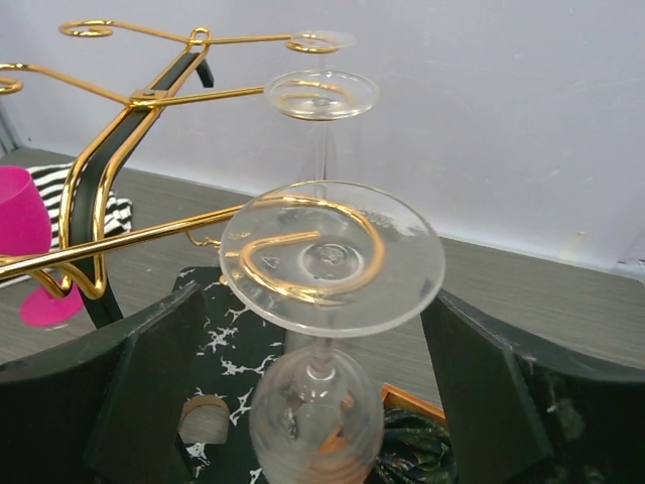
The forward distance from the fingertips along the gripper's pointing direction to the pink goblet is 18 cm.
For the fingers to line up with the pink goblet, the hand should shift 28 cm left.
